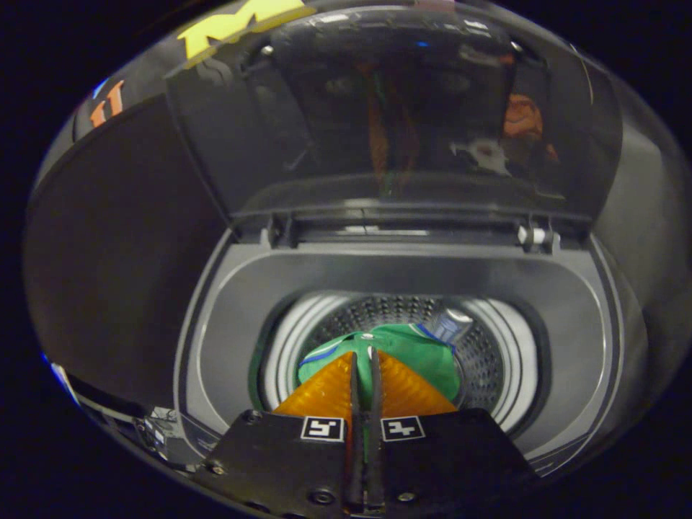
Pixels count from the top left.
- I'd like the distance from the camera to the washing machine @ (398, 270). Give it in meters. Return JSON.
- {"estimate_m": 0.192}
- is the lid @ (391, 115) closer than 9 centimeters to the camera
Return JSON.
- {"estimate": false}
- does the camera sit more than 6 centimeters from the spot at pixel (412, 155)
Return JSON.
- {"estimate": true}
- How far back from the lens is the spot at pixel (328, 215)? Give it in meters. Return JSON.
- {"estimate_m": 0.206}
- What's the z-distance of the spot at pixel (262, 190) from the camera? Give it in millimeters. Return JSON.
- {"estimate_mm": 202}
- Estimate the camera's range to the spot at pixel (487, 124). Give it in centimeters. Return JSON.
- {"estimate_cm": 11.2}
